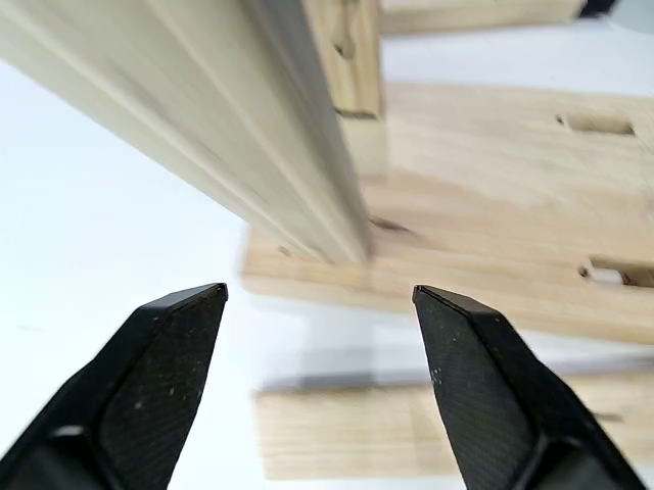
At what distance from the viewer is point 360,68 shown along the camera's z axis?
0.147m

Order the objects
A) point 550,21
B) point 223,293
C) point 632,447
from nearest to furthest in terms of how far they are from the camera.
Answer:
point 223,293 < point 632,447 < point 550,21

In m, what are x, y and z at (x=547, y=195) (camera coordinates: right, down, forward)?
(0.121, -0.040, 0.171)

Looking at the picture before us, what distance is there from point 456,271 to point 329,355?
0.081m

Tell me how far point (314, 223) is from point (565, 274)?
0.431 ft

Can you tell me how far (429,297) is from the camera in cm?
9.1

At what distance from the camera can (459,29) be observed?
0.788 feet

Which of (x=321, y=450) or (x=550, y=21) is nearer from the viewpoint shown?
(x=321, y=450)

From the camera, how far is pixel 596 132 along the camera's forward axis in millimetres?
186

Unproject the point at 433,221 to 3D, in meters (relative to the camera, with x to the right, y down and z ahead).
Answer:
(0.058, -0.025, 0.167)

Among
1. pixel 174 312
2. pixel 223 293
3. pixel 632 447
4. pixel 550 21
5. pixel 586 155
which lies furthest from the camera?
pixel 550 21

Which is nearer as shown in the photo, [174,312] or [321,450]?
[174,312]

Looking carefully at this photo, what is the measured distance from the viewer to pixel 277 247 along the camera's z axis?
0.543ft

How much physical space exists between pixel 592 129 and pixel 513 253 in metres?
0.106

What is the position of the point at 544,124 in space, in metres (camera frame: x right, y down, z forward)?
(0.131, -0.087, 0.187)

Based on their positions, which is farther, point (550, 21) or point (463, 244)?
point (550, 21)

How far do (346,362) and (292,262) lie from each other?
6.2 centimetres

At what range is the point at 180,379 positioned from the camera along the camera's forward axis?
71 millimetres

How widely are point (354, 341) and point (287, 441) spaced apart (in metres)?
0.060

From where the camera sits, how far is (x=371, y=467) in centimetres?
13.3

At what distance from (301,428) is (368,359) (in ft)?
0.163

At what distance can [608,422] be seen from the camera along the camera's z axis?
0.127 meters

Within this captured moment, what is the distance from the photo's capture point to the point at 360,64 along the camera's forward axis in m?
0.145
